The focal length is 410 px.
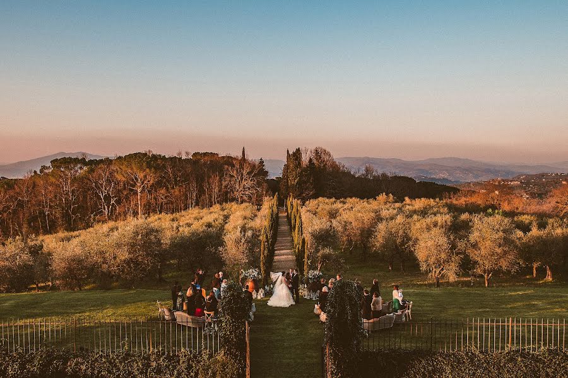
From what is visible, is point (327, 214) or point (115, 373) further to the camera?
point (327, 214)

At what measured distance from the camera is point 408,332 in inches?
632

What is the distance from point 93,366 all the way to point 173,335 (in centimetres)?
391

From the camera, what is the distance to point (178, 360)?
12203mm

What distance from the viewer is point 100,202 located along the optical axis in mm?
75750

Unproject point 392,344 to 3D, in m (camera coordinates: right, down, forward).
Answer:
(3.93, 5.65, 14.79)

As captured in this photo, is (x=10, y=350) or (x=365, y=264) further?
(x=365, y=264)

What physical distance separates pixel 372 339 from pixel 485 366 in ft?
15.3

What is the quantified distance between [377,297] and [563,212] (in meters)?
58.2

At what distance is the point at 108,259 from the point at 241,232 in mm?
11504

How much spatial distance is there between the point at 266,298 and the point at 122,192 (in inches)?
2434

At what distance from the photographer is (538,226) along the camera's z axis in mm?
41688

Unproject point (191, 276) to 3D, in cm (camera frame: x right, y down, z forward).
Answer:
(-784, 741, 3450)

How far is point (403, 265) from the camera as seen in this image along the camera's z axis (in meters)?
40.1

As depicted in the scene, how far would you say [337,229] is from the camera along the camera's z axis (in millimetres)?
44125

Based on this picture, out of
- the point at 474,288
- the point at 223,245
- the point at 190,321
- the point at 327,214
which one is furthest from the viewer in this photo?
the point at 327,214

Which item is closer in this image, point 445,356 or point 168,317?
point 445,356

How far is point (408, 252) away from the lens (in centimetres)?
3894

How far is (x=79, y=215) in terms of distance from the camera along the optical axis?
71.2m

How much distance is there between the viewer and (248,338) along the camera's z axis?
11656 mm

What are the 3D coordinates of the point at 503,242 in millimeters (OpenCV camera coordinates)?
(16711, 4112, 31016)

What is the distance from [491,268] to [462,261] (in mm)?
3323

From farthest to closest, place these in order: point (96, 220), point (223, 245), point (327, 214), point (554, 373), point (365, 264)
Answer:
point (96, 220) → point (327, 214) → point (365, 264) → point (223, 245) → point (554, 373)
